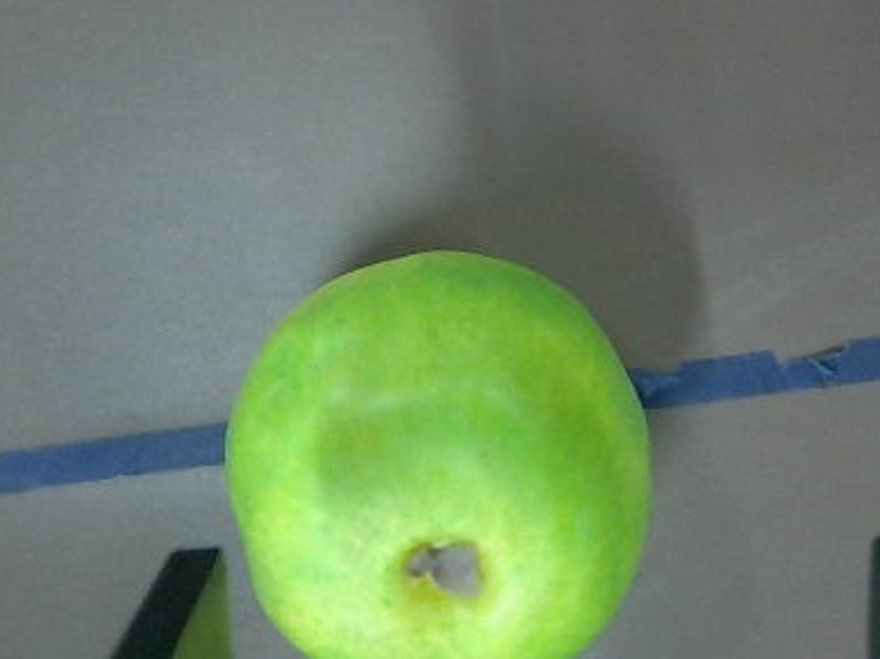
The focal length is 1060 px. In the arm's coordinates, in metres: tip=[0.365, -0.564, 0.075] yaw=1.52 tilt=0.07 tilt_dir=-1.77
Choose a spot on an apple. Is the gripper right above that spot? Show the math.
Apple: at (440, 476)
Where the gripper would land: (542, 544)
Error right in the image ≈ -0.017 m
Error up in the image ≈ 0.011 m
Image right, in the arm's axes = (cos(yaw), sin(yaw)) = (cos(1.52), sin(1.52)) = (0.051, 0.999)
Image up, in the arm's axes = (-sin(yaw), cos(yaw)) = (-0.999, 0.051)
Move = error right · image right + error up · image up = -0.017 · (0.051, 0.999) + 0.011 · (-0.999, 0.051) = (-0.012, -0.016) m
Goal = tip + move = (0.365, -0.564) + (-0.012, -0.016) = (0.353, -0.580) m
Distance to move = √((-0.012)² + (-0.016)²) = 0.02000 m
Lined up (within 0.02 m)? 0.02000 ≥ 0.02, so no
